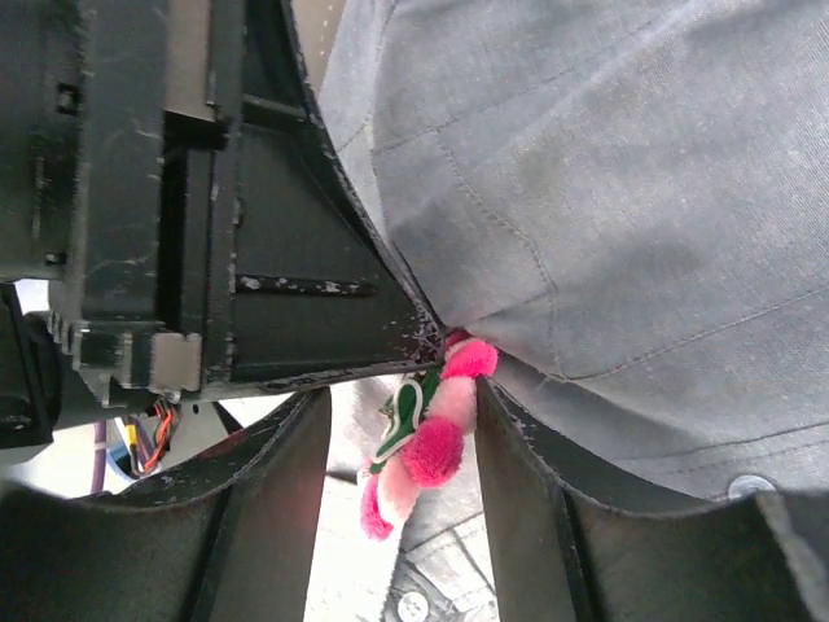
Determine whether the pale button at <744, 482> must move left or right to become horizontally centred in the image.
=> Left.
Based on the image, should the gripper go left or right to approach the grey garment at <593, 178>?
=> Right.
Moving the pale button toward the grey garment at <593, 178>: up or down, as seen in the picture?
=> Up.
